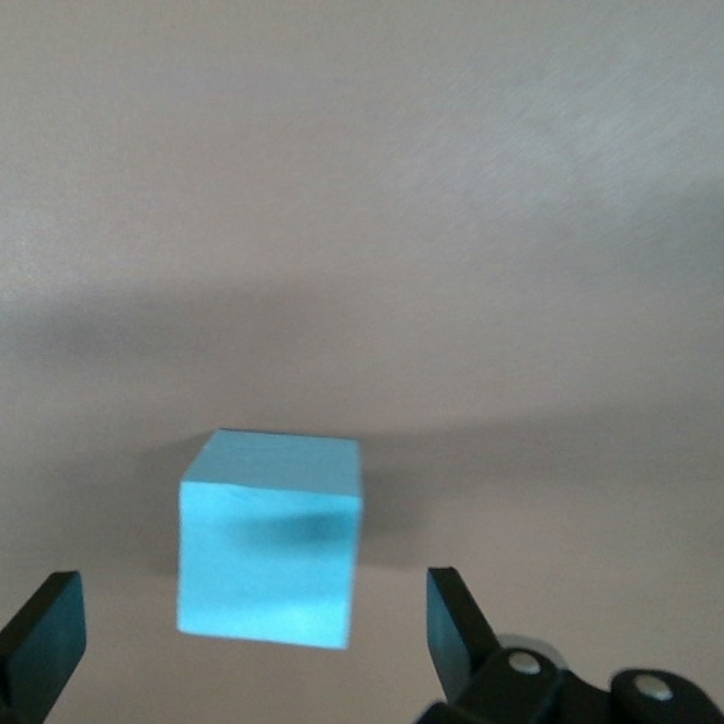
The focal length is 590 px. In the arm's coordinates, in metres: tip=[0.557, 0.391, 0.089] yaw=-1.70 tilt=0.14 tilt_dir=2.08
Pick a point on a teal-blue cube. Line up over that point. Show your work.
Teal-blue cube: pixel (269, 501)
Where the gripper would land: (273, 518)
Gap right in the image ~ -0.002 m
Gap up in the image ~ 0.006 m
Image right, in the arm's axes = (cos(yaw), sin(yaw)) = (cos(-1.70), sin(-1.70)) = (-0.129, -0.992)
Image up, in the arm's axes = (-sin(yaw), cos(yaw)) = (0.992, -0.129)
Move = gap right * image right + gap up * image up = -0.002 * (-0.129, -0.992) + 0.006 * (0.992, -0.129) = (0.006, 0.001) m
New position = tip + move = (0.557, 0.391) + (0.006, 0.001) = (0.563, 0.392) m
Distance to move = sqrt(0.006**2 + 0.001**2) = 0.006 m
Lined up before moving (within 0.02 m)? 0.006 < 0.02, so yes
